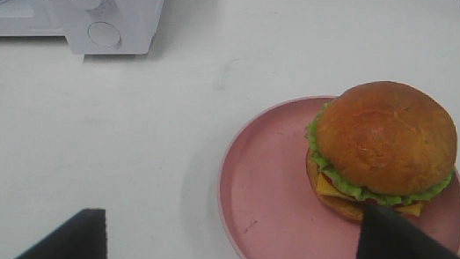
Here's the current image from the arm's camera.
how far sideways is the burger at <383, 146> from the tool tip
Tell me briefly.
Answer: Something like 115 millimeters right.
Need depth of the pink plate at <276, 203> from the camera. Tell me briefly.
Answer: Roughly 395 millimeters from the viewpoint.
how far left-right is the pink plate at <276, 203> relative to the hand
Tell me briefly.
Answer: 45 millimeters right, roughly.
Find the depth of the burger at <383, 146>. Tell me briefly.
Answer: Roughly 323 millimeters.
